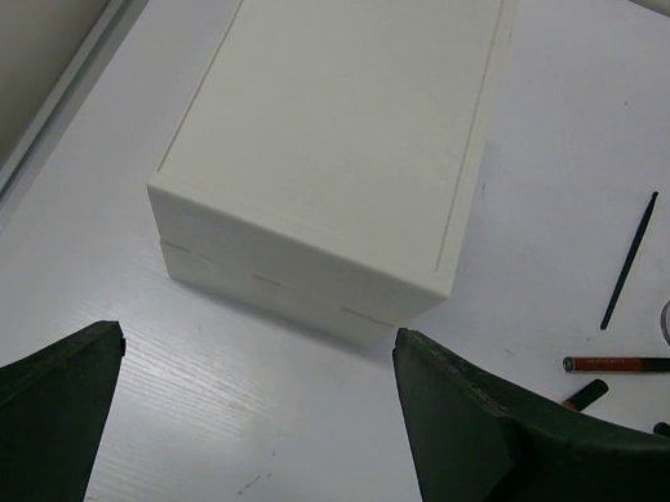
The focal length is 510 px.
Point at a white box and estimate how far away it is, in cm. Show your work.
Position in the image: (314, 182)
Edges: (190, 106), (475, 172)
Span in pixels = sqrt((475 - 190)^2 + (172 - 106)^2) = 293 px
Real span ≈ 16.4 cm
Distance from the camera = focal length * real span / span in pixels = 510 * 16.4 / 293 = 28.5 cm
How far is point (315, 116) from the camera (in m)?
0.28
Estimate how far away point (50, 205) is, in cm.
41.8
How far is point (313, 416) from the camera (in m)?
0.40
